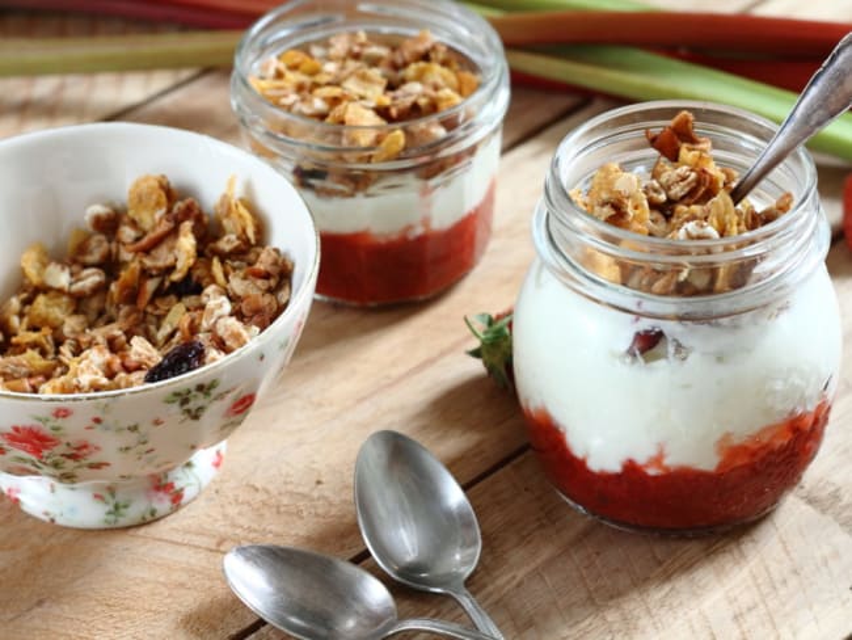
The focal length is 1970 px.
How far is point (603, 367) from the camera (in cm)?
49.2
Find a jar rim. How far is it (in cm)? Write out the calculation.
Pixel: (670, 255)
Edge pixels: (539, 205), (827, 228)
Span in the image = sqrt((827 - 539)**2 + (228 - 205)**2) = 289 px
Actual span ~ 7.2 cm
Distance from the camera = focal length * actual span / span in the image = 1970 * 7.2 / 289 = 49.1 cm
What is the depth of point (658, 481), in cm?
50.5
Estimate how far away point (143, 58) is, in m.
0.718
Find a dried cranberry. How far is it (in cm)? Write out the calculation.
Pixel: (177, 361)
Edge pixels: (146, 380), (203, 346)
Span in the image = sqrt((203 - 146)**2 + (380 - 346)**2) = 66 px
Actual span ~ 1.7 cm
Distance from the camera = focal length * actual span / span in the image = 1970 * 1.7 / 66 = 50.7 cm
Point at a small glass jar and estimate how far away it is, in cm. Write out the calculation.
Pixel: (675, 358)
Edge pixels: (675, 102), (675, 531)
Span in the image = 531 - 102 = 429 px
Actual span ~ 10.8 cm
Distance from the camera = focal length * actual span / span in the image = 1970 * 10.8 / 429 = 49.6 cm
